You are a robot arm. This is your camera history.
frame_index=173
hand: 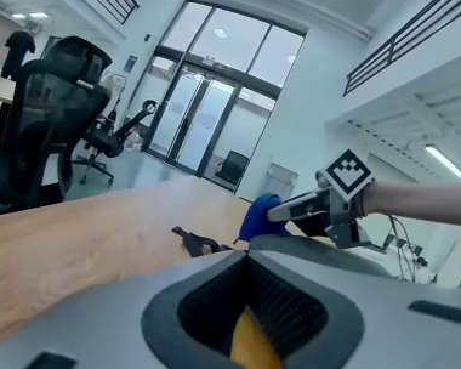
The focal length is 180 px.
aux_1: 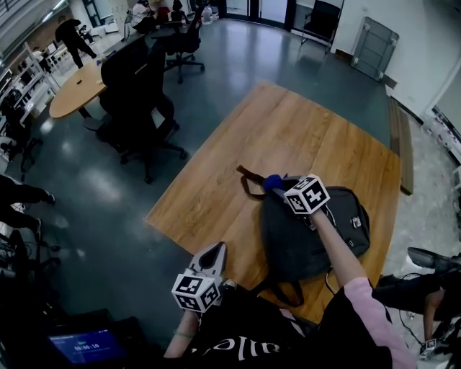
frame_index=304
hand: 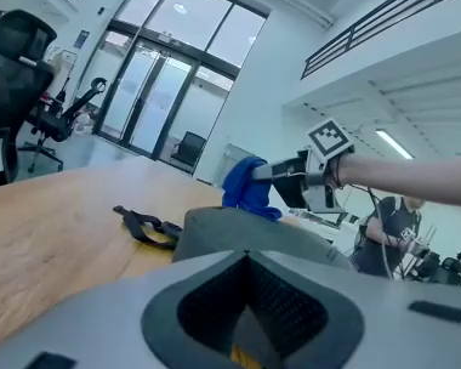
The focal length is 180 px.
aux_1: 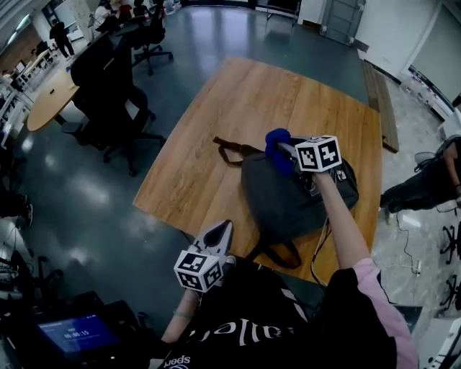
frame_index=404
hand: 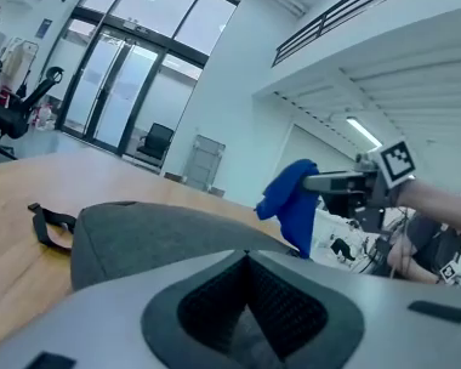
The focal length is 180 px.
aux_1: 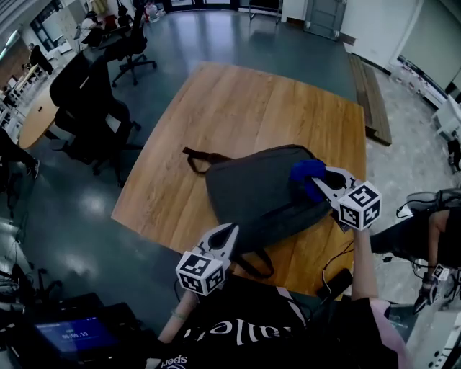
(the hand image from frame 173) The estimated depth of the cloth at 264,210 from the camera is 0.3m.
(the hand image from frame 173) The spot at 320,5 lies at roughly 2.7m from the camera.
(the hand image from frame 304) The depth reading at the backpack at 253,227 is 0.3m.
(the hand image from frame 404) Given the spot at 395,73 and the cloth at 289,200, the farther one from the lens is the spot at 395,73.
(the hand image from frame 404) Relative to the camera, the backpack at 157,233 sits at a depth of 0.2m.
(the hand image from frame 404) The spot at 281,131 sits 4.1m from the camera.
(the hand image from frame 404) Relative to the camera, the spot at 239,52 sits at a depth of 3.4m.
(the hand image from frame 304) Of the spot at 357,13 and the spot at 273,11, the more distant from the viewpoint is the spot at 273,11.
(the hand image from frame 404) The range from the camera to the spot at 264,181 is 4.3m.
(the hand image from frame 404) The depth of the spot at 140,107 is 3.5m.
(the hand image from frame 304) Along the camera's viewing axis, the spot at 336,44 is 2.4m out.
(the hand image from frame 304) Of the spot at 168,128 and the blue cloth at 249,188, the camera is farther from the spot at 168,128.
